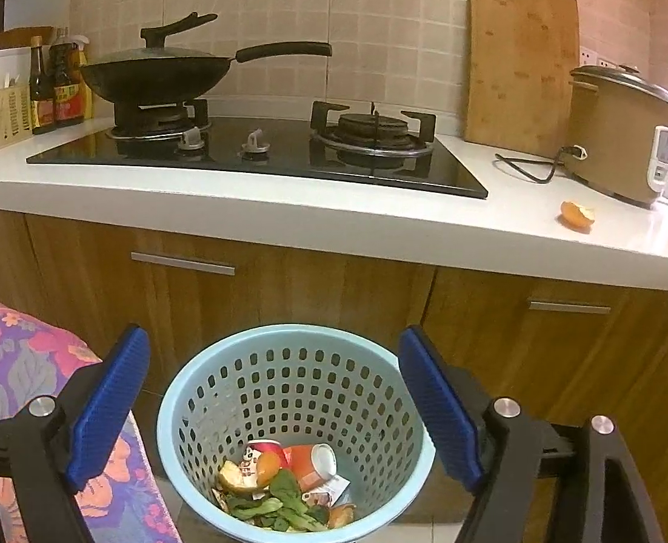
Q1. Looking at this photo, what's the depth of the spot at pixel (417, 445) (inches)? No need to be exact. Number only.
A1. 13

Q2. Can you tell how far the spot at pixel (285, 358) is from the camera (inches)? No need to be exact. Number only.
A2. 18

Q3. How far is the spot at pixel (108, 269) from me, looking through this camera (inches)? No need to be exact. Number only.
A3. 18

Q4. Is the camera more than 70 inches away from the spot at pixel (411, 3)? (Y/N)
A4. N

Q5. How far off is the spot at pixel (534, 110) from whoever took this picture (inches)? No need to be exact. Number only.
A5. 30

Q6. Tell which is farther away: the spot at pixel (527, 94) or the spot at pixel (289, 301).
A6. spot at pixel (527, 94)

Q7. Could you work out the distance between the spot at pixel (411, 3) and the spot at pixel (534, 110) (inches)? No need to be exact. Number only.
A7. 15

